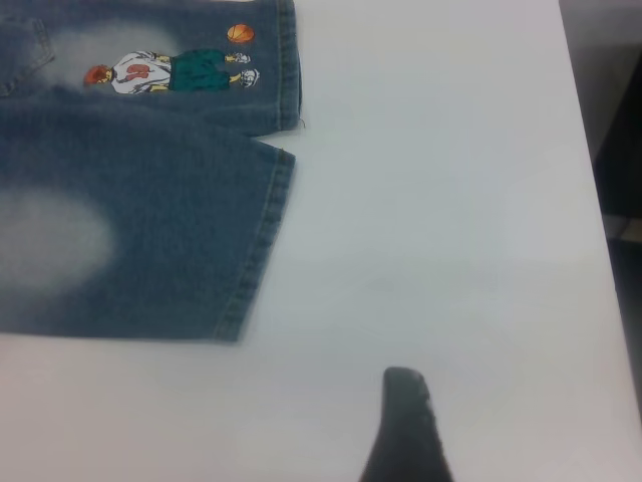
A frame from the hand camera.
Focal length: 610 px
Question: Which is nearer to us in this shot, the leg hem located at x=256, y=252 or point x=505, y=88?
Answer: the leg hem located at x=256, y=252

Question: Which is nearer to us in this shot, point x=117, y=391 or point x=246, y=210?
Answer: point x=117, y=391

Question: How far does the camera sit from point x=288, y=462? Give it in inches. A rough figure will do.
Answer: 16 inches

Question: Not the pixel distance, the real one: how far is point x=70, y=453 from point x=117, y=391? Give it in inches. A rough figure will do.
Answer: 2 inches

